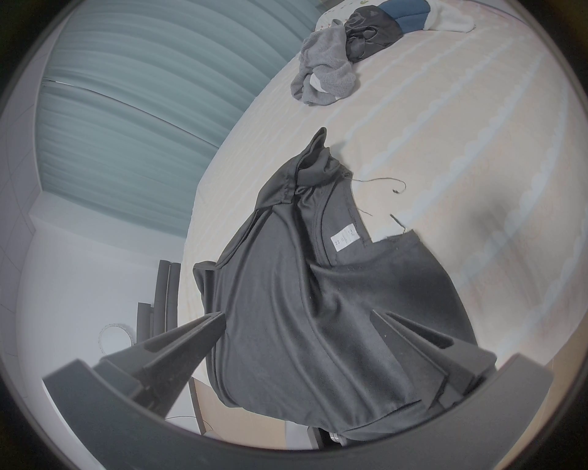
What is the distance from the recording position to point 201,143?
1.26 m

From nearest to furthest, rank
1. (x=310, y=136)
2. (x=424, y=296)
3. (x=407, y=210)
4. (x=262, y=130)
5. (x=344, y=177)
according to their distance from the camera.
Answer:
(x=424, y=296) < (x=407, y=210) < (x=344, y=177) < (x=310, y=136) < (x=262, y=130)

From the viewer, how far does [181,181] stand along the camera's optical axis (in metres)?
1.51

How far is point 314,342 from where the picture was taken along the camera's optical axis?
0.17 metres

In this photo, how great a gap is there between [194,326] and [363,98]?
36.0 cm

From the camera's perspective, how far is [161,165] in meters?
1.28

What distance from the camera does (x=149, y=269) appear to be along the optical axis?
1.81m

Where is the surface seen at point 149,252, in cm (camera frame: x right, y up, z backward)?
(-204.1, -24.3, -177.1)

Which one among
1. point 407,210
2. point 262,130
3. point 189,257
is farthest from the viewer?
point 189,257

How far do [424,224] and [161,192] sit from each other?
2263 millimetres

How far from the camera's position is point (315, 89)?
271mm

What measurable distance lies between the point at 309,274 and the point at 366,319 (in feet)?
0.27

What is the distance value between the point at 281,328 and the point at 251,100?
1.58 metres

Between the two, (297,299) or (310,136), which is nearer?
(297,299)

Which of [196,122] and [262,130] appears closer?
[262,130]

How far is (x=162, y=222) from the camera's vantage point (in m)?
1.89

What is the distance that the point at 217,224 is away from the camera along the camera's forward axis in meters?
0.52

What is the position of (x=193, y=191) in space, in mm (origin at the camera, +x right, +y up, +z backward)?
(-1186, 525, -1664)

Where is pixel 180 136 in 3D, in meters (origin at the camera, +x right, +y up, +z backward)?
(-1.042, 0.917, -1.122)

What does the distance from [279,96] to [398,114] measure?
555 mm

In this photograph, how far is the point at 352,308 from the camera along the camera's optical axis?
0.15m

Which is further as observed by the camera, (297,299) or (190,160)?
(190,160)

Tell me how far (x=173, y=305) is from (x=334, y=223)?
240.0 centimetres
